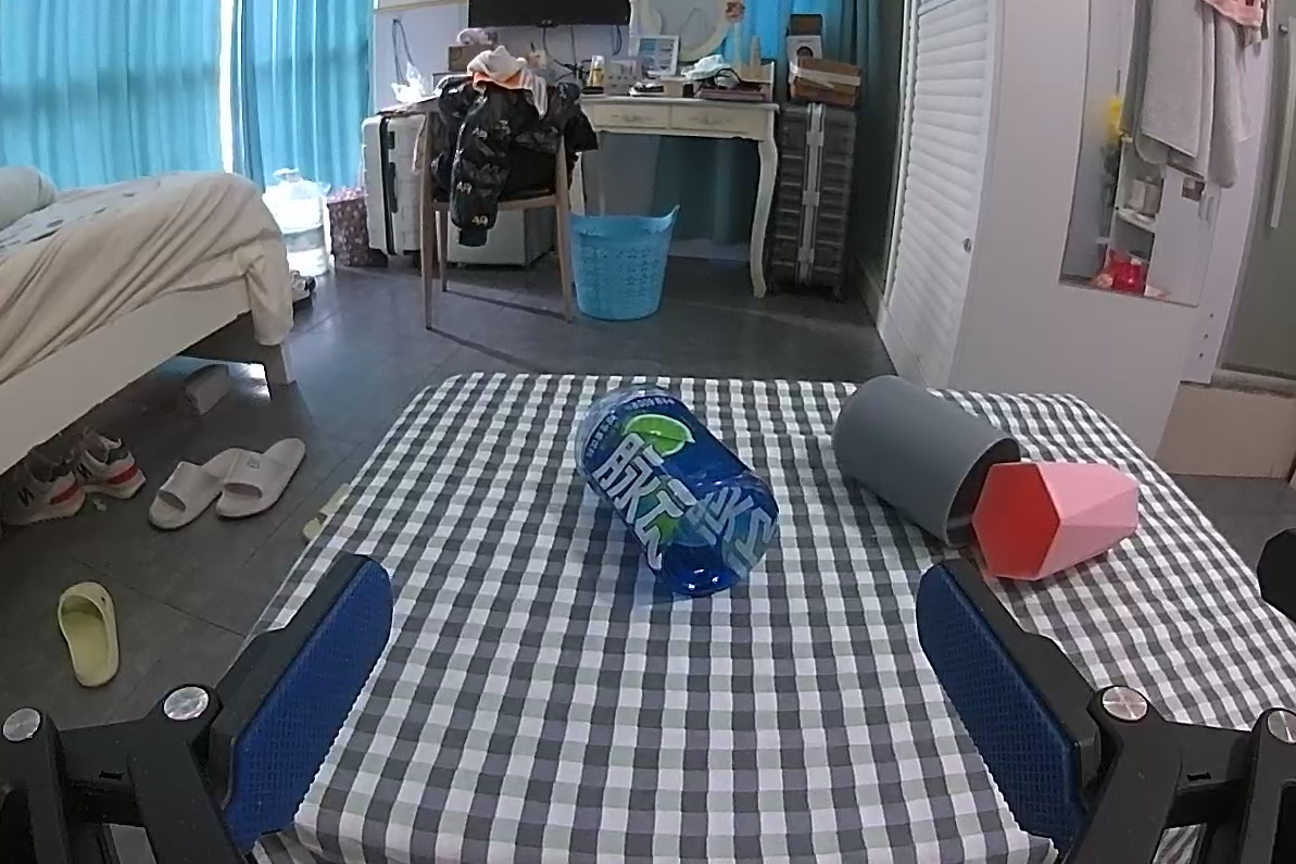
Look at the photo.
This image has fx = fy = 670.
- the blue bottle real width: 2.4 inches
- the blue bottle overall length: 4.7 inches
